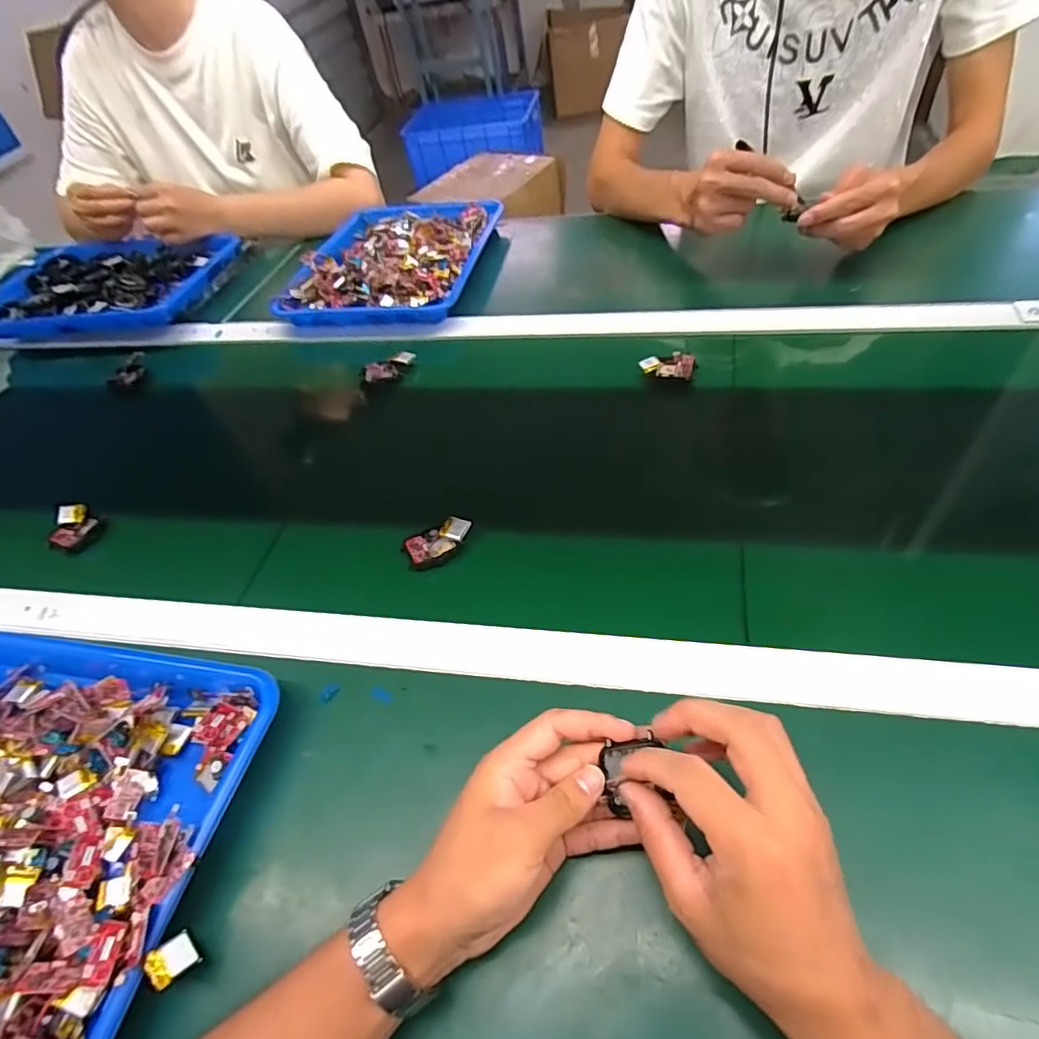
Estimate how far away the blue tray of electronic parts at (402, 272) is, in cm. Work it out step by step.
Edge pixels: (272, 311), (502, 207)
True size ≈ 35.8 cm
Apparent size = sqrt((502 - 272)^2 + (311 - 207)^2) = 252 px
Focal length ≈ 560 px
Distance = focal length * true size / apparent size = 560 * 35.8 / 252 = 79.6 cm
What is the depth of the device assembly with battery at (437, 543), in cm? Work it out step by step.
Edge pixels: (405, 555), (472, 523)
True size ≈ 6.3 cm
Apparent size = sqrt((472 - 405)^2 + (555 - 523)^2) = 74 px
Distance = focal length * true size / apparent size = 560 * 6.3 / 74 = 47.7 cm
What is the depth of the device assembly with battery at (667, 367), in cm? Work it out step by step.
Edge pixels: (638, 363), (696, 368)
True size ≈ 5.9 cm
Apparent size = sqrt((696 - 638)^2 + (368 - 363)^2) = 58 px
Distance = focal length * true size / apparent size = 560 * 5.9 / 58 = 57.0 cm
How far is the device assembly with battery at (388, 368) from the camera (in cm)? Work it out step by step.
Edge pixels: (360, 380), (416, 358)
True size ≈ 6.8 cm
Apparent size = sqrt((416 - 360)^2 + (380 - 358)^2) = 60 px
Distance = focal length * true size / apparent size = 560 * 6.8 / 60 = 63.5 cm
